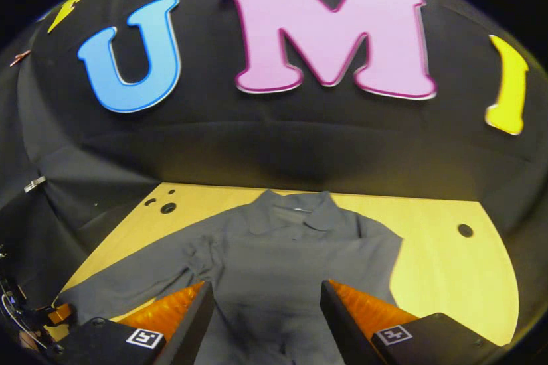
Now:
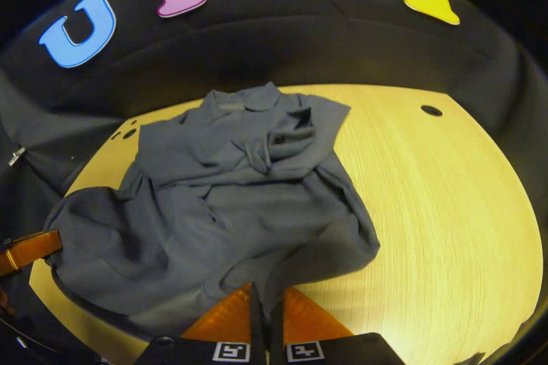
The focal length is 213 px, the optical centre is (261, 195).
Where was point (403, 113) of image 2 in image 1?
[441, 234]
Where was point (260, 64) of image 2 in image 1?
[324, 171]
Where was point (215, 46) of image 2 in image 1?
[287, 144]
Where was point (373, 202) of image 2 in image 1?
hidden
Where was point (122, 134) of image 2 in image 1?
[159, 204]
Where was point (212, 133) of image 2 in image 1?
[274, 246]
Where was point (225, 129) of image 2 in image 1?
[287, 245]
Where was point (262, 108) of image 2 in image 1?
[323, 228]
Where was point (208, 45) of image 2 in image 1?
[279, 142]
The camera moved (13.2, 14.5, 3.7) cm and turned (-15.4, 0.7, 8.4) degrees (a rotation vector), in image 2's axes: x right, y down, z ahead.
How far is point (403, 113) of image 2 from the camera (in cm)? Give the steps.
Same point in image 1: (441, 234)
Lens distortion: too large to triangulate
Depth by eye ≈ 35.4 cm
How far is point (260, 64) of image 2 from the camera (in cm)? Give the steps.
Same point in image 1: (324, 171)
Lens distortion: too large to triangulate
Depth by eye ≈ 43.6 cm
